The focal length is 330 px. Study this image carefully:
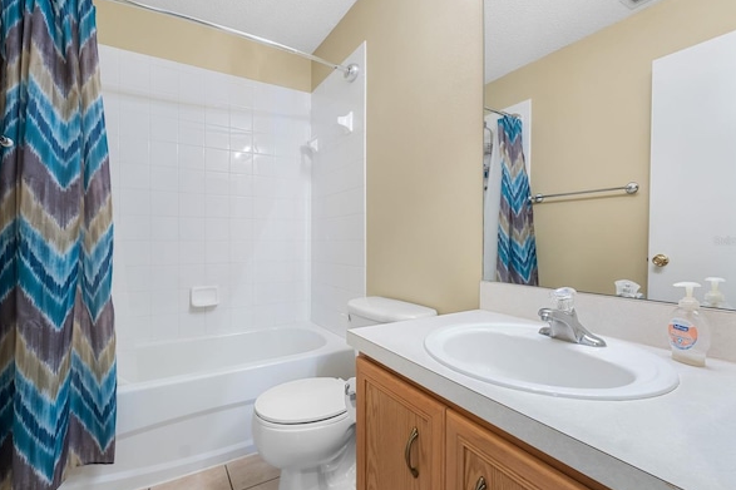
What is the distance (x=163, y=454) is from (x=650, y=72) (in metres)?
2.22

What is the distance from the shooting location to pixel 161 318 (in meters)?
2.03

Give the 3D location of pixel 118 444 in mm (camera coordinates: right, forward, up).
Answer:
(-1084, 1414, -863)

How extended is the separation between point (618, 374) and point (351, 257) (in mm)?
1478

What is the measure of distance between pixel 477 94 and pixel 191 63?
1893 mm

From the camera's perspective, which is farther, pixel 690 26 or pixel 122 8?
pixel 122 8

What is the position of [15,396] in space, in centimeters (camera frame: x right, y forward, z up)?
(-126, 115, -54)

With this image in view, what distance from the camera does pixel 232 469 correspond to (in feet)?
5.18

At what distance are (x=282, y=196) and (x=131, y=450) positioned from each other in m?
1.66

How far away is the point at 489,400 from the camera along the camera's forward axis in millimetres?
541

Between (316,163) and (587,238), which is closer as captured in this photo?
(587,238)

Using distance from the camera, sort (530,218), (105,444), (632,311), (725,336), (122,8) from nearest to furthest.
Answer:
(725,336) → (632,311) → (530,218) → (105,444) → (122,8)

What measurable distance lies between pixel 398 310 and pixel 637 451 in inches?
40.7

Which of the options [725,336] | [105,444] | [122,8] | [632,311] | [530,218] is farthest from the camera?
[122,8]

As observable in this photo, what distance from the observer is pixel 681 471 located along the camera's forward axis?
1.19 feet

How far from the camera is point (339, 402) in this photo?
128cm

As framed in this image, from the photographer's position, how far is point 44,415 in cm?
118

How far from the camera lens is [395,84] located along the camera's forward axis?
1.62 m

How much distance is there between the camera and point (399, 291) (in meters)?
1.62

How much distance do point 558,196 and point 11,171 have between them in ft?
6.25

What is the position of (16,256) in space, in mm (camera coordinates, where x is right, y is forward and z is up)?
(-1294, 1178, -40)

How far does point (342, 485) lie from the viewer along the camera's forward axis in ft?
4.42
